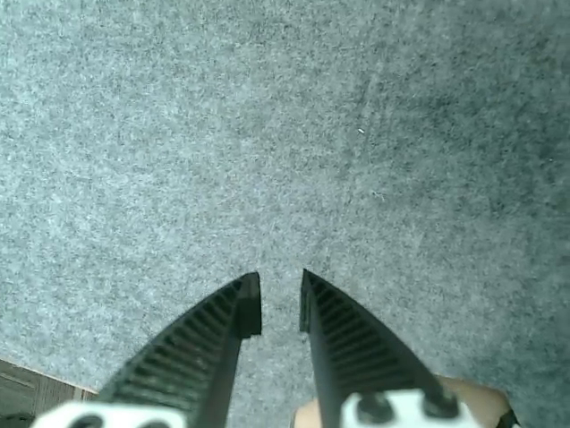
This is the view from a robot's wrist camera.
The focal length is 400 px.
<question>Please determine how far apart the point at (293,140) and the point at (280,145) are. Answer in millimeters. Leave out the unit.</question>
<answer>8</answer>
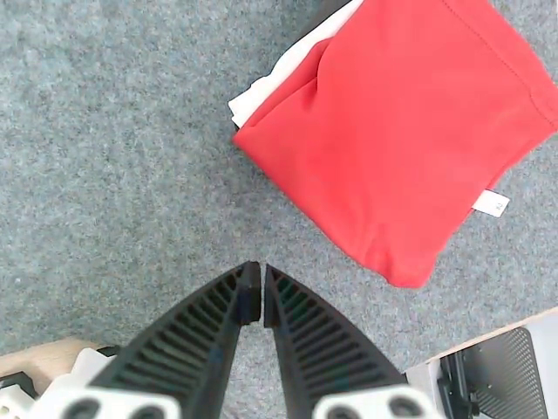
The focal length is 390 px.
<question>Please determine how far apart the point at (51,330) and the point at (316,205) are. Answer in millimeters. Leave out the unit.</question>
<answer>176</answer>
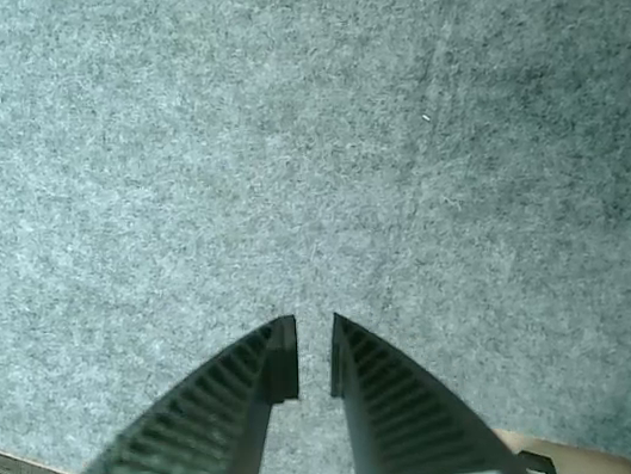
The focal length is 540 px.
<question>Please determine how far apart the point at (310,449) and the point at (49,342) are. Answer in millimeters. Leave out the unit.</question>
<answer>143</answer>
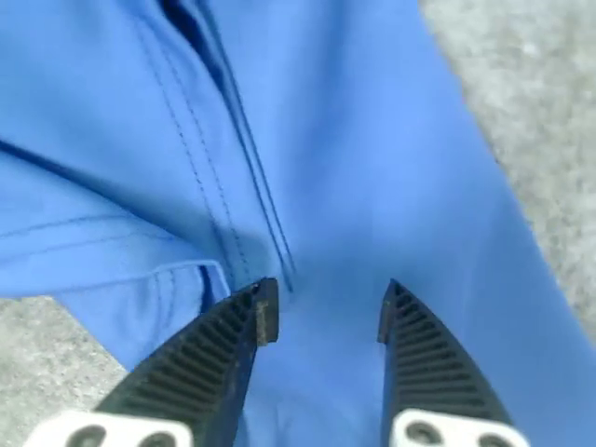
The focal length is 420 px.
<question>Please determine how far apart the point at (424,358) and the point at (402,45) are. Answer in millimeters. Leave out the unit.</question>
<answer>82</answer>
